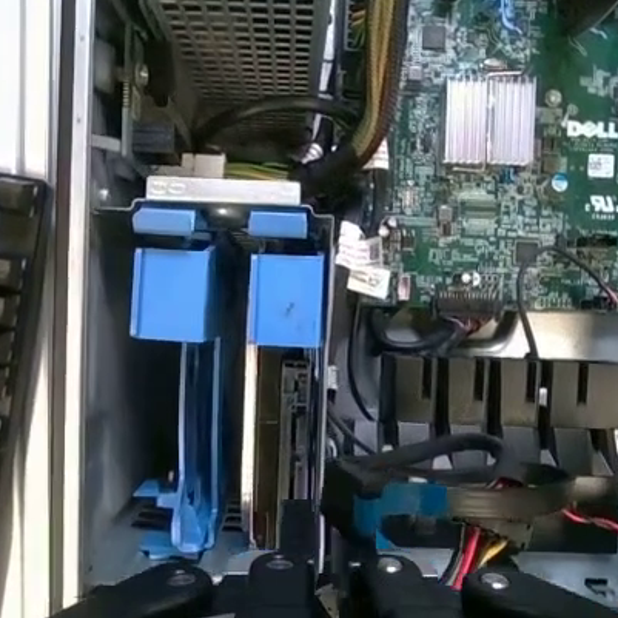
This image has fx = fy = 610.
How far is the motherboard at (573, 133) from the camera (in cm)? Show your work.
Actual size ≈ 13.8 cm
Opposite edges: (573, 16), (573, 308)
Size in the image = 308 - 16 = 292 px
Distance from the camera = focal length * actual size / size in the image = 610 * 13.8 / 292 = 28.8 cm
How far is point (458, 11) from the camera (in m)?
0.305
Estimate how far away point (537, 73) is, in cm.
30.6
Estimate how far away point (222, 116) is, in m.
0.233
